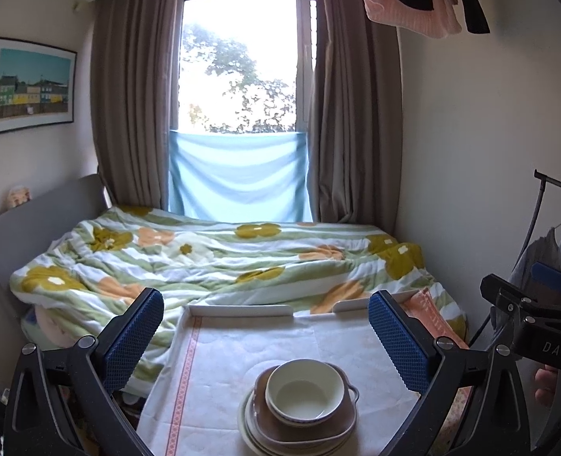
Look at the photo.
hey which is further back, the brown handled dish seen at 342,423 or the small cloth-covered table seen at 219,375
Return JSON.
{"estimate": "small cloth-covered table"}
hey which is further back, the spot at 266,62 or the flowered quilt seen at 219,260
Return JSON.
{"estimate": "spot at 266,62"}
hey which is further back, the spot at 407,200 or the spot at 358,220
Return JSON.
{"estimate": "spot at 358,220"}
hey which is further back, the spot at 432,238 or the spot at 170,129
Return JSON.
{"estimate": "spot at 170,129"}
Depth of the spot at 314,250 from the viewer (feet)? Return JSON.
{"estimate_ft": 4.4}
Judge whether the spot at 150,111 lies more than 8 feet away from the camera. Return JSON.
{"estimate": false}
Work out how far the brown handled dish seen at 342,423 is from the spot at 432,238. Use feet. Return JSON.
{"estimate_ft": 4.1}
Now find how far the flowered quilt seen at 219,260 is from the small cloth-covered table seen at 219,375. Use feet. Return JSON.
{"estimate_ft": 2.7}
